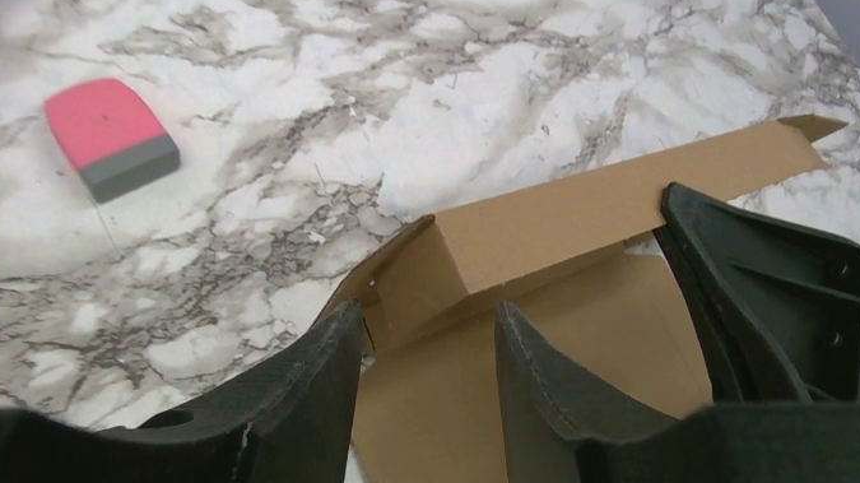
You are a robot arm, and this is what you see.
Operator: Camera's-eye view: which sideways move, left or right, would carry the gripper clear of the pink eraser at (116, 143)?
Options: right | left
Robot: right
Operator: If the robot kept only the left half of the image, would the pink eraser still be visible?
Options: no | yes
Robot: yes
